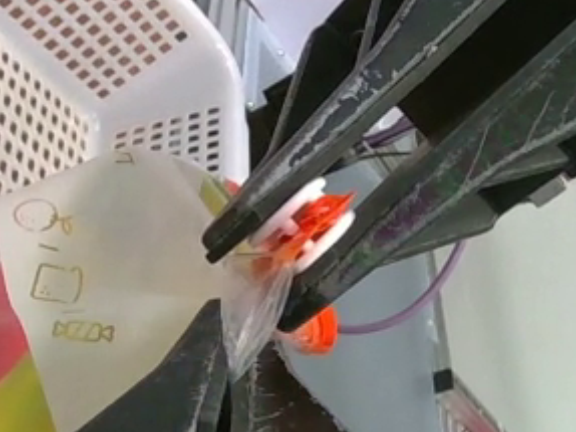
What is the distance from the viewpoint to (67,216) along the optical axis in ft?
0.63

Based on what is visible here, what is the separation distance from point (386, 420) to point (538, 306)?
6.703 ft

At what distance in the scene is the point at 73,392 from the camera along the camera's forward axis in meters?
0.17

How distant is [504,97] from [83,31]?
1.435 feet

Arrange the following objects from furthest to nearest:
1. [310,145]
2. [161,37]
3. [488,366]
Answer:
[488,366] > [161,37] > [310,145]

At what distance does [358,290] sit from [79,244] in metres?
0.72

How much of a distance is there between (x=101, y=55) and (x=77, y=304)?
38.4 centimetres

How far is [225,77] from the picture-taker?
0.55 meters

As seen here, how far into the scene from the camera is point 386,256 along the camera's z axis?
0.414 ft

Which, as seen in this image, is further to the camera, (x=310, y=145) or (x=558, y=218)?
(x=558, y=218)

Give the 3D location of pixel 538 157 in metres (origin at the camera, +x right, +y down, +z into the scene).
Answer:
(0.052, -0.012, 0.161)

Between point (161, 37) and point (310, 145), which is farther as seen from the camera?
point (161, 37)

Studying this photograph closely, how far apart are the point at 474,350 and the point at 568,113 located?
2742 millimetres

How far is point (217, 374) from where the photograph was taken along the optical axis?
0.356ft

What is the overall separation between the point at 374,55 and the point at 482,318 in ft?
9.16

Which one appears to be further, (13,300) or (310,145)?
(13,300)

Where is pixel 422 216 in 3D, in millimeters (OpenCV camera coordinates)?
(21, 0, 125)

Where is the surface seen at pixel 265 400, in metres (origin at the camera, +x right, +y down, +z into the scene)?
(-0.003, 0.023, 0.100)

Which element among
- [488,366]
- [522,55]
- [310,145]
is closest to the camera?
[310,145]

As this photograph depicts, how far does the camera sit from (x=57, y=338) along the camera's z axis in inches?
7.04

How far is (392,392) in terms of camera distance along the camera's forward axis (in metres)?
0.87

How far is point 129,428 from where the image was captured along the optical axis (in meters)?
0.09

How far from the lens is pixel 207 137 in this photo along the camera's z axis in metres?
0.53
